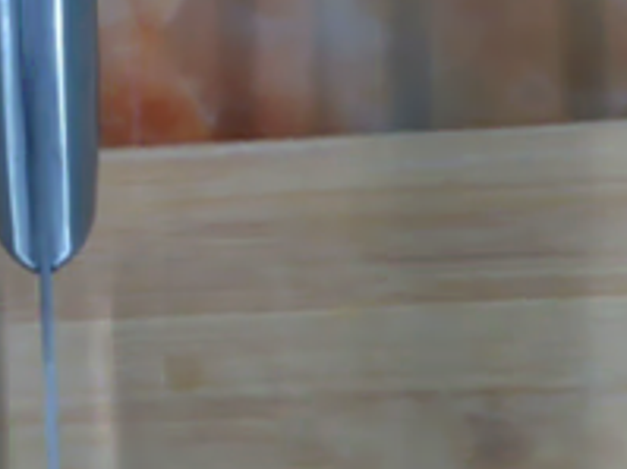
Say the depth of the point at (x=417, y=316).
Approx. 12.6 inches.
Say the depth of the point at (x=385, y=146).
Approx. 12.9 inches.
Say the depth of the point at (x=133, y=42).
Approx. 13.4 inches.
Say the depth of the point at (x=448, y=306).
Approx. 12.7 inches.
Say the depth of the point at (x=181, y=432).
Approx. 12.3 inches.
